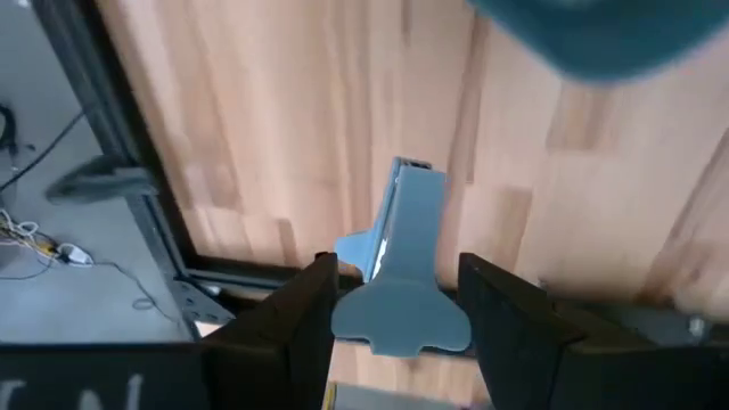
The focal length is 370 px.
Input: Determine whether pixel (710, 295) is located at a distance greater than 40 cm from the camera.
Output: no
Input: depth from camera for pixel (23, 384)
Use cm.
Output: 3.6 cm
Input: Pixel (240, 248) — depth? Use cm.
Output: 34.7 cm
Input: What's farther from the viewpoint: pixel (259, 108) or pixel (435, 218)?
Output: pixel (259, 108)
